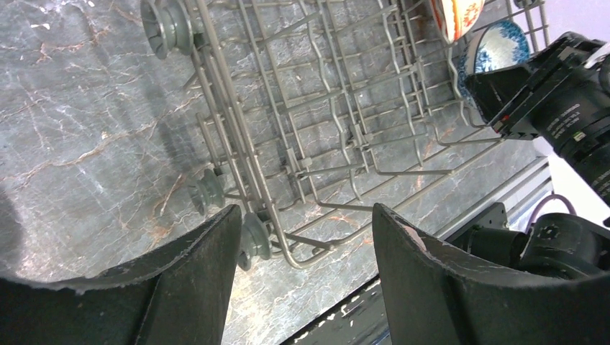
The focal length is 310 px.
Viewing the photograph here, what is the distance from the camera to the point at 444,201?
41.5cm

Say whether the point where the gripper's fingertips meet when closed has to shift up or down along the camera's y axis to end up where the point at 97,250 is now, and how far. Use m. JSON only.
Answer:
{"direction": "down", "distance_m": 0.033}

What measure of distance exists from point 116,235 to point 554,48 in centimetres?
37.9

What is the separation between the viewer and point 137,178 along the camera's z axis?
221 millimetres

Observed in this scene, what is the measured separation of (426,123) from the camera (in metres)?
0.394

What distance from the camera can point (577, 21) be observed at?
49.3cm

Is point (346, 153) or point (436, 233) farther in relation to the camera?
point (436, 233)

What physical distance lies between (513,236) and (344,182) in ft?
0.781

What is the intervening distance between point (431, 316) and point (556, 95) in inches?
11.06

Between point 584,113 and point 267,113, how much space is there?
0.862 feet

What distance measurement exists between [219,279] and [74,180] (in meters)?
0.155

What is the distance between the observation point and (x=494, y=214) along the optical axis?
467mm

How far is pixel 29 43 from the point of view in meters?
0.192

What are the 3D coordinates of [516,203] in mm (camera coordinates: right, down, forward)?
(352, 52, 525)

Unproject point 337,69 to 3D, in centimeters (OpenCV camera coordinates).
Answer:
(2.8, -10.6, 31.7)

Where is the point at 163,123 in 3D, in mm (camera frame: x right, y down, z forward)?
(-109, -37, 232)

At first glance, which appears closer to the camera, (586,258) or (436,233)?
(586,258)

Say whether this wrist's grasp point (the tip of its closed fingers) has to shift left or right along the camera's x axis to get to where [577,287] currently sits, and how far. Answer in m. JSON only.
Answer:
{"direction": "right", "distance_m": 0.036}

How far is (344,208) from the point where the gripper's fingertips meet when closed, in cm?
17.4

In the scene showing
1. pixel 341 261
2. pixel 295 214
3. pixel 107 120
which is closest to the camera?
pixel 107 120

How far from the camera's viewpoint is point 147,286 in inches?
2.48

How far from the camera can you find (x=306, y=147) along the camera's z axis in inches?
11.80

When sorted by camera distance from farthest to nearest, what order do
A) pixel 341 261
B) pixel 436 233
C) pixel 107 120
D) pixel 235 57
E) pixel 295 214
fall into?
pixel 436 233, pixel 341 261, pixel 295 214, pixel 235 57, pixel 107 120

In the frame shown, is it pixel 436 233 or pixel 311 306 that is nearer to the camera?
pixel 311 306

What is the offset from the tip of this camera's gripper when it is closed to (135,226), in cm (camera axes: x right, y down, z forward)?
(-12.2, 1.9, 7.0)

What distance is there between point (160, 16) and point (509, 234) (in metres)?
0.434

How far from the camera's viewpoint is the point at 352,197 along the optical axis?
32.8 cm
